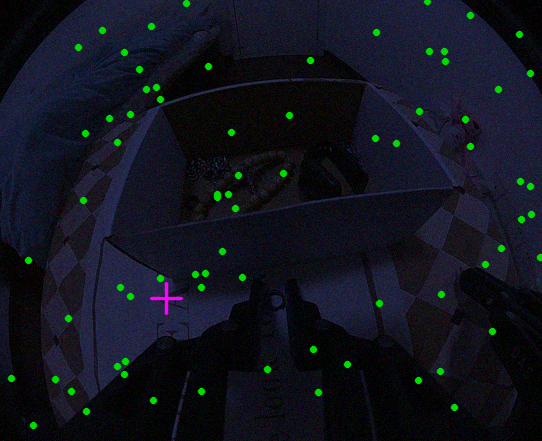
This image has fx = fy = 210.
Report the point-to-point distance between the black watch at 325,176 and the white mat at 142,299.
15.5cm.
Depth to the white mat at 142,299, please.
12.7cm.
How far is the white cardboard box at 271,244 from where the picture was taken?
9.9cm.
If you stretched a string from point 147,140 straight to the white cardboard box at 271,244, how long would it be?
10.5cm.
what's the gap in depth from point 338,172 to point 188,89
107.4cm.
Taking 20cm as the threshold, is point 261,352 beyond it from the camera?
No.
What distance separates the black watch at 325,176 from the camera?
12.5cm.
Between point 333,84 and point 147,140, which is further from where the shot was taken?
Point 333,84.
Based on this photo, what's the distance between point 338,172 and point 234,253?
11.8cm.
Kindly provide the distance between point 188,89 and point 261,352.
174.9cm.
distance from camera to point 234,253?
10.3cm.
